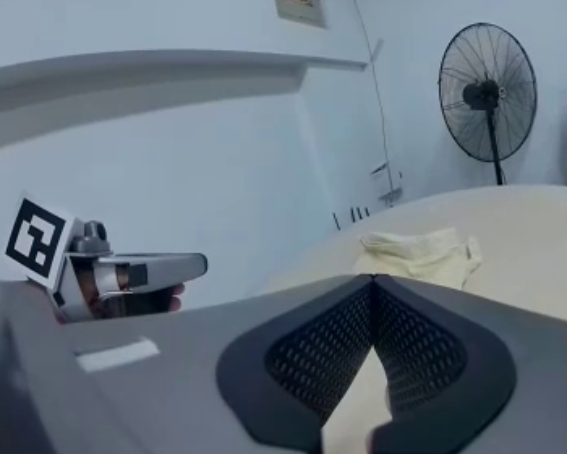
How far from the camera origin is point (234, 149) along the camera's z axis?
1.031m

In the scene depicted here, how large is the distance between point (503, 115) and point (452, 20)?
749mm

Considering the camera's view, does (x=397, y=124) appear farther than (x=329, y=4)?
Yes

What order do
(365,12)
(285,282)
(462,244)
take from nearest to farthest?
(462,244), (285,282), (365,12)

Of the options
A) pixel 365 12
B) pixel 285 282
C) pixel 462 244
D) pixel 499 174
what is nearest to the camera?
pixel 462 244

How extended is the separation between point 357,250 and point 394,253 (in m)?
0.170

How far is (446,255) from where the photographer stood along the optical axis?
41.7 cm

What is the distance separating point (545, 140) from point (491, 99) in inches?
22.79

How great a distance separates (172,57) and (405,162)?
158.5 cm

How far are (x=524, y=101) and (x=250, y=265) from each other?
1.655 metres

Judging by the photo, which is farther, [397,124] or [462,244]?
[397,124]

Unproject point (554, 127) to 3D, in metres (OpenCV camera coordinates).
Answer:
(1.594, -0.510, 0.773)

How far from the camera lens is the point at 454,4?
835mm

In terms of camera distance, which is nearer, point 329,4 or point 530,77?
point 530,77

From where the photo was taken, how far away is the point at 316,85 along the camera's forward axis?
1.206m

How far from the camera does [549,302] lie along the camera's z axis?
0.755 feet

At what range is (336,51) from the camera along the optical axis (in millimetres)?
1176

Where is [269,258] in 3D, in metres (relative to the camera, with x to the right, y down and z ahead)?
(-0.063, 0.141, 1.174)

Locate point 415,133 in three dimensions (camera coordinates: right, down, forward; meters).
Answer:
(0.909, -0.641, 1.459)

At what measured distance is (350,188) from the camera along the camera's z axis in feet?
4.777

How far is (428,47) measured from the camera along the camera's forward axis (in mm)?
1102

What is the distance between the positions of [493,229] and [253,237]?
907mm

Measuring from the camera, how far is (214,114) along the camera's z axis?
96.1 cm
